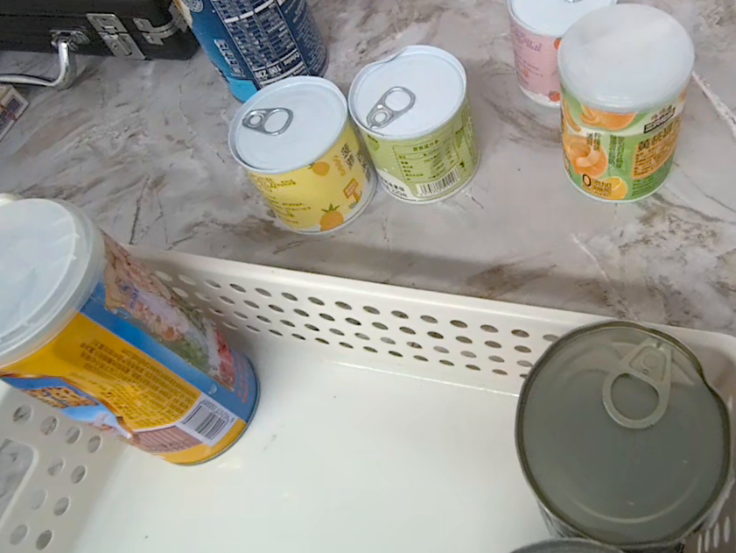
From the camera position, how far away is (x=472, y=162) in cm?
39.2

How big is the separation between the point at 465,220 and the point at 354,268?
0.252 feet

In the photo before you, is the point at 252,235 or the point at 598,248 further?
the point at 252,235

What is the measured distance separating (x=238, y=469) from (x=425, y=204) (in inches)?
7.27

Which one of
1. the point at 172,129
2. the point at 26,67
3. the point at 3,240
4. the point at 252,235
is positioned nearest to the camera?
the point at 3,240

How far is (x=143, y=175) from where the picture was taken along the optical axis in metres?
0.49

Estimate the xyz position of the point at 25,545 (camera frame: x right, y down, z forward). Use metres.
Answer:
(-0.157, 0.120, 0.337)

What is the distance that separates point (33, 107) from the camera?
0.57 meters

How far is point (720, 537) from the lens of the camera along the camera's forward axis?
20.4 centimetres

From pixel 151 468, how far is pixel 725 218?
359 mm

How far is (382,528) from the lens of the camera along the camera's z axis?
0.31m

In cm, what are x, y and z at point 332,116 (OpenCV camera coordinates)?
(-1.8, -9.2, 37.6)

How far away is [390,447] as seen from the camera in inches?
12.86

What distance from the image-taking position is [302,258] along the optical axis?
16.19 inches

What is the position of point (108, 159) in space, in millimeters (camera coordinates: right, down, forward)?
(-189, -86, 511)

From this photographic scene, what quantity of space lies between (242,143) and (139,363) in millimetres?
154

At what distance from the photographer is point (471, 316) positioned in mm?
271

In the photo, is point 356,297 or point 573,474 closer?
point 573,474

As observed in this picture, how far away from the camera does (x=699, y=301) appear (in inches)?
12.07

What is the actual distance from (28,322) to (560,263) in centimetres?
25.7

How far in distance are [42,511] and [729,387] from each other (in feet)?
1.08

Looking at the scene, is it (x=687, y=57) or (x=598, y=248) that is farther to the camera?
(x=598, y=248)

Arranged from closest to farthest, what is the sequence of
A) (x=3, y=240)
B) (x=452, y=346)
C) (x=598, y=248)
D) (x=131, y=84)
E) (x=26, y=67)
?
(x=3, y=240) → (x=452, y=346) → (x=598, y=248) → (x=131, y=84) → (x=26, y=67)
